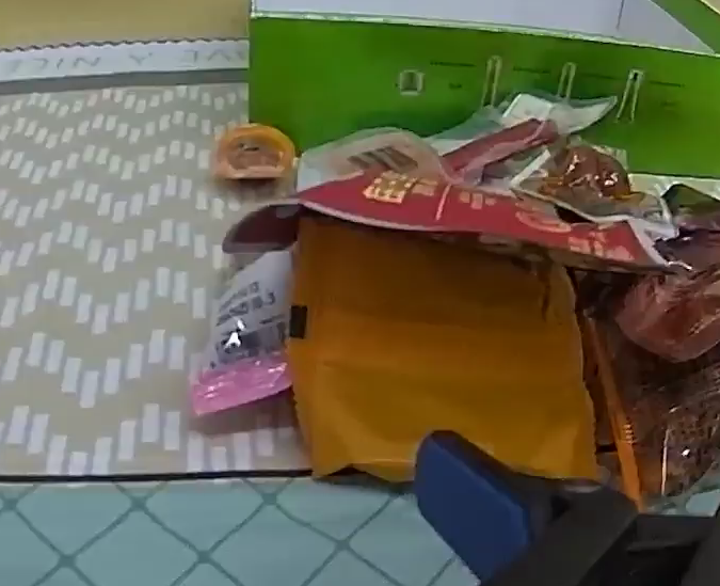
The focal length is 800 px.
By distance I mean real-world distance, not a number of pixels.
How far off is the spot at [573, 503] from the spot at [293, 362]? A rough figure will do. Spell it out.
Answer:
Thirteen centimetres
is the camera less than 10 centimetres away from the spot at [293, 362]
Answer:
No
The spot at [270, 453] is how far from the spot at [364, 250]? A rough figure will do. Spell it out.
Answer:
Seven centimetres
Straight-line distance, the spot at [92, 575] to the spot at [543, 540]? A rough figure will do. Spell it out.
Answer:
Fifteen centimetres
